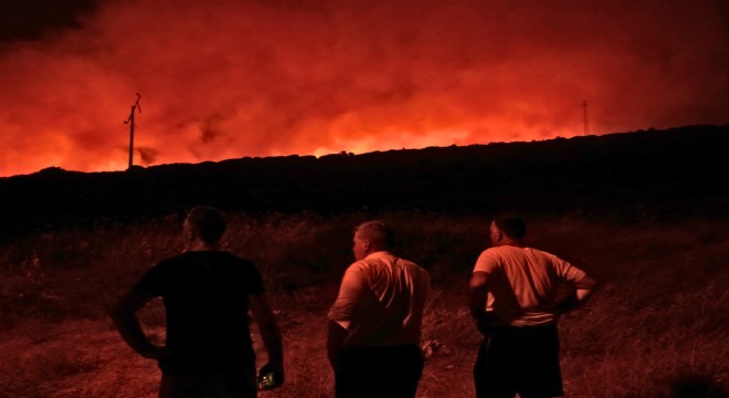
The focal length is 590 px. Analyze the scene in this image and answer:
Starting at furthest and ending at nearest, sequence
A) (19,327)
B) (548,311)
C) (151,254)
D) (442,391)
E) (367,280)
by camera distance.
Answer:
(151,254)
(19,327)
(442,391)
(548,311)
(367,280)

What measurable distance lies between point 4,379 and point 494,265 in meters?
5.69

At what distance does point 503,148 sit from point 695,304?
28.4m

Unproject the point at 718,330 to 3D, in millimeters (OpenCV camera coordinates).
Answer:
(4295, 1588, 7102)

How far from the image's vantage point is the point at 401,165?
33531 mm

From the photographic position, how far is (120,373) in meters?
6.65

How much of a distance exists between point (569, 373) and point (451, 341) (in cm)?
175

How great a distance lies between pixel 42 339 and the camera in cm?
826

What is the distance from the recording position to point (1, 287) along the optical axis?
10.6 meters

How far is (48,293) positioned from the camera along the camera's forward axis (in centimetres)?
1061

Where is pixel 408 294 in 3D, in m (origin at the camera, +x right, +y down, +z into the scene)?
(0.23, 0.50, 3.07)

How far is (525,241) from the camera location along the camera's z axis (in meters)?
15.3

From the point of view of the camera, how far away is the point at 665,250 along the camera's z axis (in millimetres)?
13688

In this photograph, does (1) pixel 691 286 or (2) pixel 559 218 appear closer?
(1) pixel 691 286

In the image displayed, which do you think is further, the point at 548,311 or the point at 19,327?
the point at 19,327

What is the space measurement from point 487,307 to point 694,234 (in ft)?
46.6

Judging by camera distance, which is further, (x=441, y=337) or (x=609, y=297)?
(x=609, y=297)

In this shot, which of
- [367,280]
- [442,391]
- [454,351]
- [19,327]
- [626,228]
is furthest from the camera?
[626,228]

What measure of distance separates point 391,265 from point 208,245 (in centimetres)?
94

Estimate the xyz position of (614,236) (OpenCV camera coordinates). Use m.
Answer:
(6.83, 1.01, 15.97)

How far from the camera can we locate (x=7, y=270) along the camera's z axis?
12.4 metres

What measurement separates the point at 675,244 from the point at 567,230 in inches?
116

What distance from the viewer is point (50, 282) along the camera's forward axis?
11.3 metres
